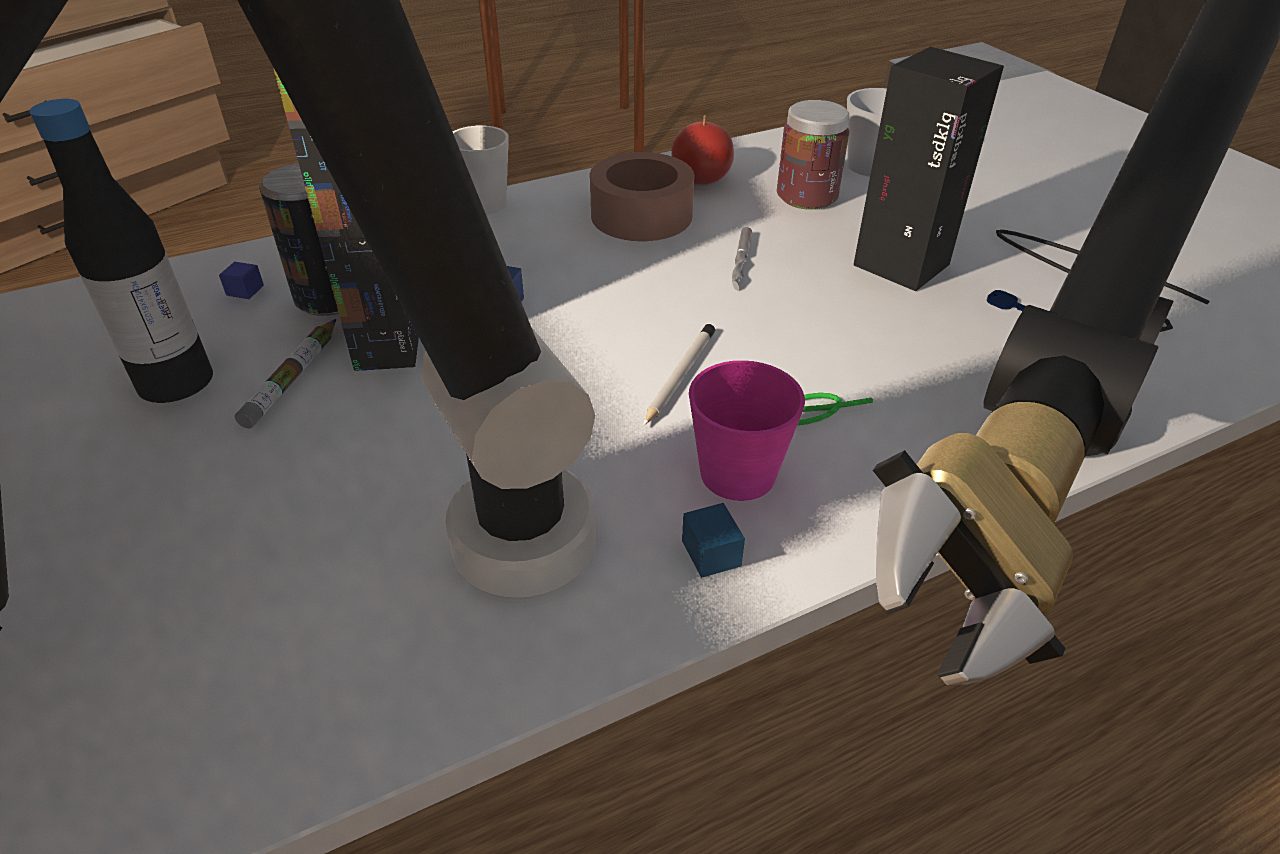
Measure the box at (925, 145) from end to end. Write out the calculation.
Physical span ≈ 20.5 cm
Edges: (889, 279), (951, 52)
Span in the image = √((951 − 889)² + (279 − 52)²) = 235 px
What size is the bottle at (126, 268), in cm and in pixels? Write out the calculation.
Physical span ≈ 23.3 cm
Edges: (46, 101), (187, 396)
Span in the image = √((187 − 46)² + (396 − 101)²) = 327 px
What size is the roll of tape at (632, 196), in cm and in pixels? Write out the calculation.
Physical span ≈ 10.5 cm
Edges: (590, 196), (692, 196)
Span in the image = 692 − 590 = 102 px
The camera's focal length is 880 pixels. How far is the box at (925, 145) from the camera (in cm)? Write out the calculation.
Distance = focal length × physical span / span in the image = 880 × 20.5 / 235 = 76.8 cm
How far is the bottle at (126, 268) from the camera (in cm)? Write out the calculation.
Distance = focal length × physical span / span in the image = 880 × 23.3 / 327 = 62.7 cm
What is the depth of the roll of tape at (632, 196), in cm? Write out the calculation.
Distance = focal length × physical span / span in the image = 880 × 10.5 / 102 = 90.6 cm
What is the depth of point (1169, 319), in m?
0.810
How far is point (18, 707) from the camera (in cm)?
50.8
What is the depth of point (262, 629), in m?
0.549
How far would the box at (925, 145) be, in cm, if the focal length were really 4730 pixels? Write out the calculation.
Distance = focal length × physical span / span in the image = 4730 × 20.5 / 235 = 412.6 cm
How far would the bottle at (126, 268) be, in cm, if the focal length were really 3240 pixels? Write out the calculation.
Distance = focal length × physical span / span in the image = 3240 × 23.3 / 327 = 230.9 cm
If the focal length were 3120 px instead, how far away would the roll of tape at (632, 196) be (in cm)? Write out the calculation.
Distance = focal length × physical span / span in the image = 3120 × 10.5 / 102 = 321.2 cm
